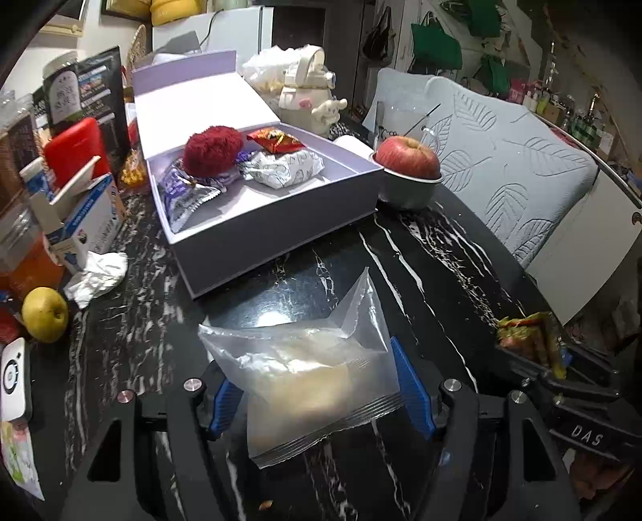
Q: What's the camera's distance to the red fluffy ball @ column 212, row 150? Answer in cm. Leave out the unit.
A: 22.3
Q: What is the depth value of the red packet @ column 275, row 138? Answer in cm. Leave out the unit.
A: 27.6
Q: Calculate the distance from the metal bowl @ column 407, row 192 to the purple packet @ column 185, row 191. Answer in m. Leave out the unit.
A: 0.250
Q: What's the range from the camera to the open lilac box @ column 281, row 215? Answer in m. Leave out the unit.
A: 0.196
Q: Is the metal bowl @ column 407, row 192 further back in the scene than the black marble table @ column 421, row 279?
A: Yes.
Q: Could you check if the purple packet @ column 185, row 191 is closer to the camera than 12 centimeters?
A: No.
